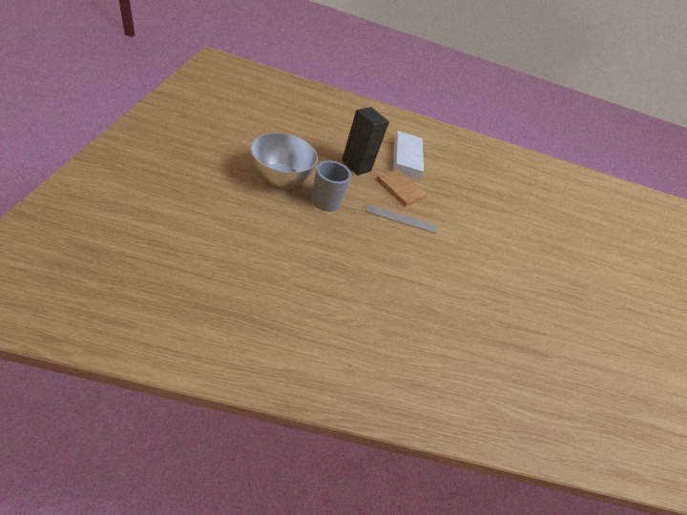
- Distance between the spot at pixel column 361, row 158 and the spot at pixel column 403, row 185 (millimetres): 98
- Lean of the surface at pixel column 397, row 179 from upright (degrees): 90
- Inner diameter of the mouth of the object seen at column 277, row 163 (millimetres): 107
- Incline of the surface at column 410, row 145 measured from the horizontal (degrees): 0
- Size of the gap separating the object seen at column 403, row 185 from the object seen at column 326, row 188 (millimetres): 106
